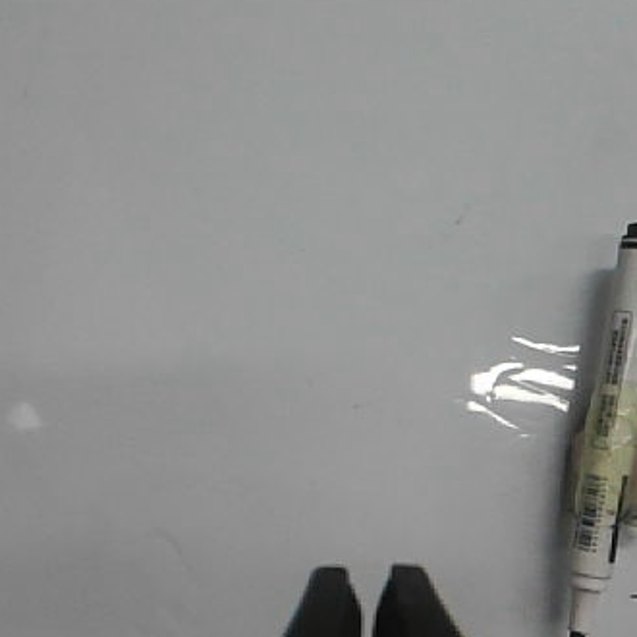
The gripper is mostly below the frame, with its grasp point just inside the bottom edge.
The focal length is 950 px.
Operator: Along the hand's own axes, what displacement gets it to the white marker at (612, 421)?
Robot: right: 0.078 m; down: 0.048 m; forward: 0.171 m
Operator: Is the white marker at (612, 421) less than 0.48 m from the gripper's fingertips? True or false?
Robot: true
